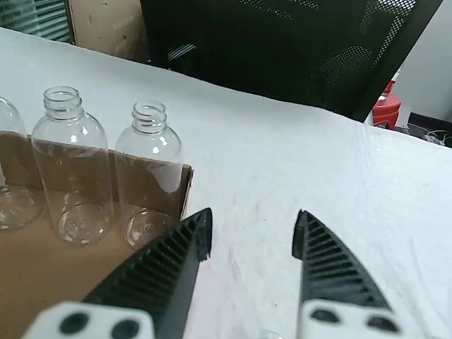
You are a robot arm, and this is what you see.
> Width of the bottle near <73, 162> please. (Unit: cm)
~4.1cm.
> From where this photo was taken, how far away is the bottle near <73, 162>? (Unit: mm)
~195mm.
